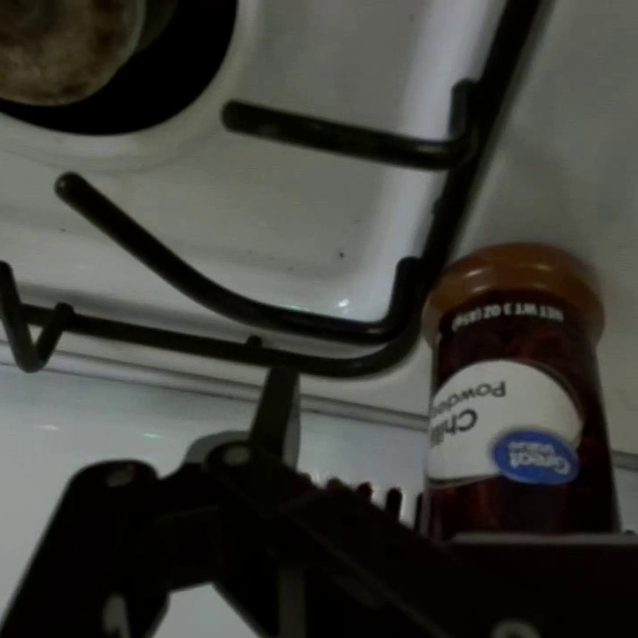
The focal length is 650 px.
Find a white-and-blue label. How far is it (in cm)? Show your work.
Location: (533, 457)
Endpoints: (492, 457), (576, 457)
Size in pixels = 576 - 492 = 84 px
Physical size: about 1.7 cm
Distance from the camera = focal length * physical size / size in pixels = 650 * 1.7 / 84 = 13.2 cm
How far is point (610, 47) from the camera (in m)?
0.139
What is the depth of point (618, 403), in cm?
22.5
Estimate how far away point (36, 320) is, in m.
0.221
